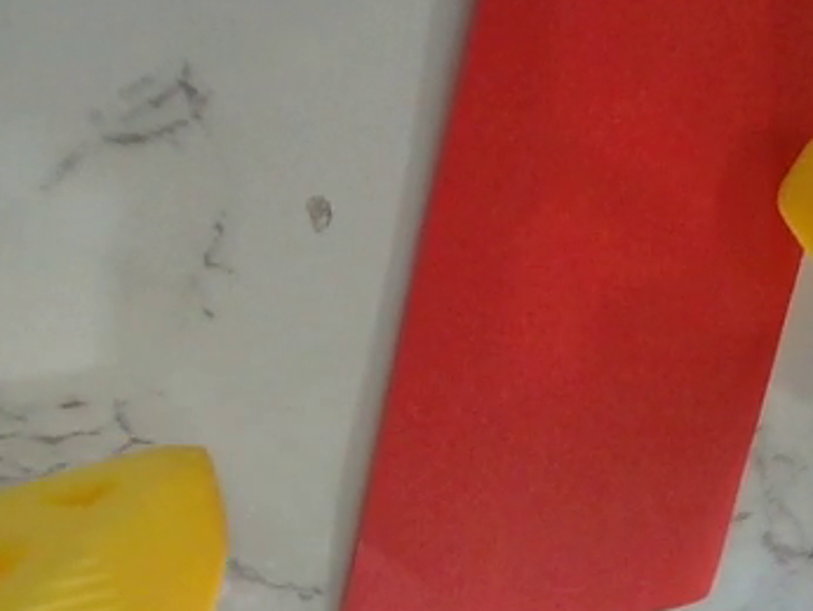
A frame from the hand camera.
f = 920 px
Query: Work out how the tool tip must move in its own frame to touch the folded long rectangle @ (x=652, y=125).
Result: right: 1.8 cm / up: 0.4 cm / forward: 8.7 cm
